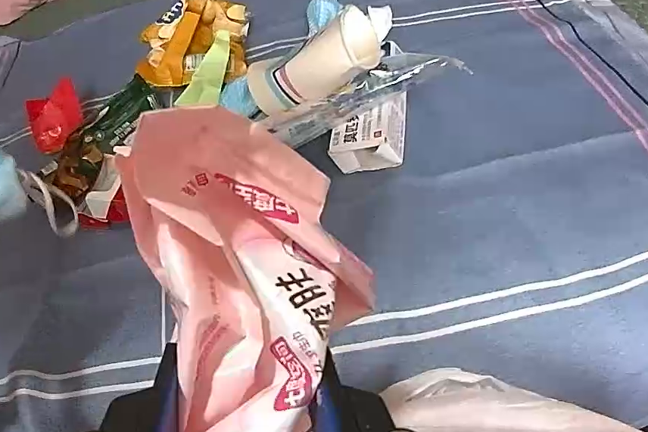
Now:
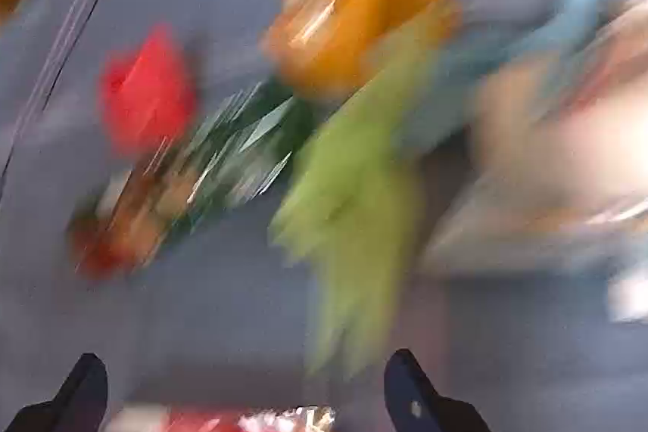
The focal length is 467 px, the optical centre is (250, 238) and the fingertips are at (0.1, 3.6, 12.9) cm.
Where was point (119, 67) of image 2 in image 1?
[36, 103]
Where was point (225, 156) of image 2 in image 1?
[116, 126]
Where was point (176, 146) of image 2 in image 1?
[88, 123]
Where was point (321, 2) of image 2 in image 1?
[165, 42]
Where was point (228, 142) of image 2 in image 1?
[117, 118]
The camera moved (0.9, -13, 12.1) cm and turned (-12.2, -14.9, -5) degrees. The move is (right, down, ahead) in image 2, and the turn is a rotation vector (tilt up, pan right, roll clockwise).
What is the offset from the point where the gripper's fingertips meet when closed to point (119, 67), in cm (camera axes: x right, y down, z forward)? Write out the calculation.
In image 1: (36, 103)
Lens distortion: too large to triangulate
Depth: about 30.1 cm
Right of the camera: about -9.2 cm
Down from the camera: about -11.9 cm
From the fingertips = (right, down, depth) - fingertips = (-9.2, -11.9, 30.1) - (0.1, 3.6, 12.9) = (-9.3, -15.5, 17.2) cm
Between the fingers? no
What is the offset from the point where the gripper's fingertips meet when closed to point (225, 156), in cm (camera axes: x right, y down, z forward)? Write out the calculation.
In image 1: (116, 126)
Lens distortion: small
With the camera's turn undone = (116, 126) rotated by (12.2, 14.9, 5) degrees = (251, 13)
Disparity in y = 13 - 156 = -143 px
Pixels from centre = 13 - 238 = -225 px
Depth = (focal length * move down - pixels from centre * move ahead) / disparity = (467 * (-13) - (-225) * 12.1) / (-143) = (-6071 - (-2722.5)) / (-143) = -3348.5 / (-143) = 23.4 cm
Right of the camera = (x - centre x) * depth / focal length = (225 - 250) * 23.4 / 467 = -1.3 cm
Down from the camera = (y - centre y) * depth / focal length = (156 - 238) * 23.4 / 467 = -4.1 cm
From the fingertips = (right, down, depth) - fingertips = (-1.3, -4.1, 23.4) - (0.1, 3.6, 12.9) = (-1.4, -7.7, 10.5) cm
Between the fingers? no
